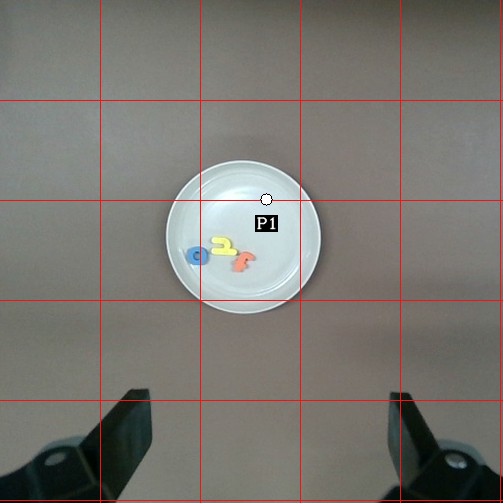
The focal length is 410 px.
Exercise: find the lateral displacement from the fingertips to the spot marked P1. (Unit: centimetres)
left by 3.0
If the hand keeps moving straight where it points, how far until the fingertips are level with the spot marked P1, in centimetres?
38.3
